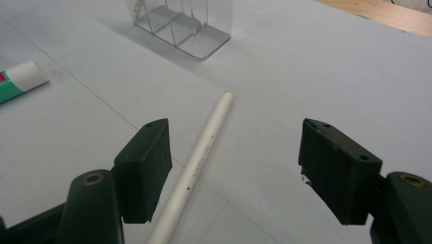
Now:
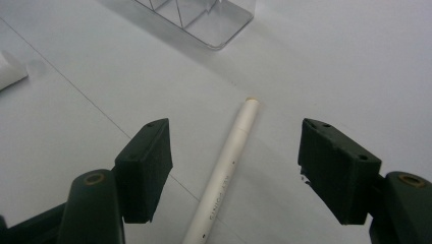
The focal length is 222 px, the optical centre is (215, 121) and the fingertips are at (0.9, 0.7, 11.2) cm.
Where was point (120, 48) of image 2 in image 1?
[125, 60]
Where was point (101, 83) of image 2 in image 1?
[109, 86]
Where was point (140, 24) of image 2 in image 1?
[141, 43]
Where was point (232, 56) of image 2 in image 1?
[214, 65]
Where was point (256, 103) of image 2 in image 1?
[231, 94]
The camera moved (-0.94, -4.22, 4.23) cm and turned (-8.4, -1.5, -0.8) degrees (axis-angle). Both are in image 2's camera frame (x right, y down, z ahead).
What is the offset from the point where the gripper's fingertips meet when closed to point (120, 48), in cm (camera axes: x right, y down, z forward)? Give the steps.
Match in image 1: (125, 60)
Lens distortion: small
With the camera's turn undone = (125, 60) rotated by (8.4, 1.5, 0.8) degrees = (128, 23)
Disparity in y = 23 − 48 = -25 px
Pixels from centre = 23 − 121 = -98 px
Depth = (focal length × move down − pixels from centre × move ahead) / disparity = (222 × (-4.22) − (-98) × 4.23) / (-25) = (-936.84 − (-414.54)) / (-25) = -522.3 / (-25) = 20.9 cm
Right of the camera = (x − centre x) × depth / focal length = (120 − 215) × 20.9 / 222 = -8.9 cm
Down from the camera = (y − centre y) × depth / focal length = (48 − 121) × 20.9 / 222 = -6.9 cm
From the fingertips = (right, down, depth) − fingertips = (-8.9, -6.9, 20.9) − (0.9, 0.7, 11.2) = (-9.8, -7.6, 9.7) cm
Between the fingers? no
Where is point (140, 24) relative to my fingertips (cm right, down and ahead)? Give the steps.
Match in image 1: (141, 43)
Lens distortion: small
With the camera's turn undone = (141, 43) rotated by (8.4, 1.5, 0.8) degrees = (144, 4)
Disparity in y = 4 − 24 = -20 px
Pixels from centre = 4 − 121 = -117 px
Depth = (focal length × move down − pixels from centre × move ahead) / disparity = (222 × (-4.22) − (-117) × 4.23) / (-20) = (-936.84 − (-494.91)) / (-20) = -441.93 / (-20) = 22.1 cm
Right of the camera = (x − centre x) × depth / focal length = (140 − 215) × 22.1 / 222 = -7.5 cm
Down from the camera = (y − centre y) × depth / focal length = (24 − 121) × 22.1 / 222 = -9.7 cm
From the fingertips = (right, down, depth) − fingertips = (-7.5, -9.7, 22.1) − (0.9, 0.7, 11.2) = (-8.4, -10.4, 10.9) cm
Between the fingers? no
